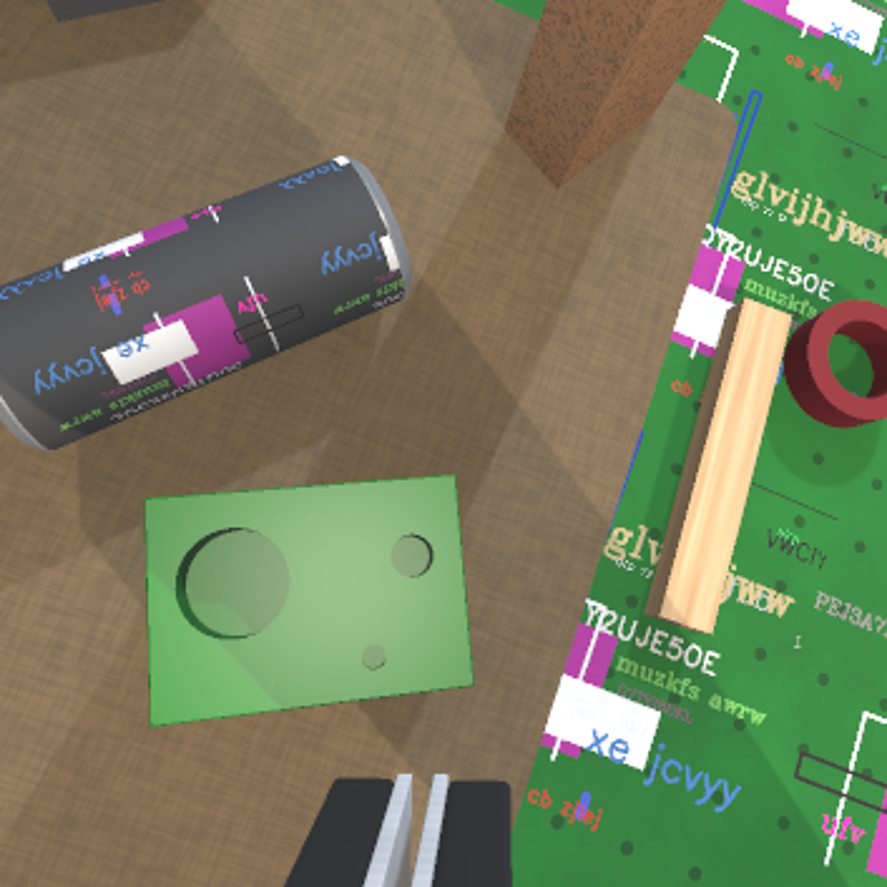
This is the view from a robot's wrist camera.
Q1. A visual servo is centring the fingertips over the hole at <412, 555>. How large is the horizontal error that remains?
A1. 1.5 in

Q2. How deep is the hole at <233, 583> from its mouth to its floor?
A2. 0.5 in

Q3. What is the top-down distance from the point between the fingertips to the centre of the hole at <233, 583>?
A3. 2.0 in

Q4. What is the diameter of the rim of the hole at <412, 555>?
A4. 0.5 in

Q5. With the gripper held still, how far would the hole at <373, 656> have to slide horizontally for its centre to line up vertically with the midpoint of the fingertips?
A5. 0.5 in

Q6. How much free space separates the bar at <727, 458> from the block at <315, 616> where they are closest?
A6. 3.0 in

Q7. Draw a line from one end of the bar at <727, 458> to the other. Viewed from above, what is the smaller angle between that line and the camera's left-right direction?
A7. 71 deg

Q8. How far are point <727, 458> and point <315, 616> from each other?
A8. 6.7 in

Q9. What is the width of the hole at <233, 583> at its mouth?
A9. 1.1 in

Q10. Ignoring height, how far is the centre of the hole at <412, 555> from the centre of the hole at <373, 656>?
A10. 1.1 in

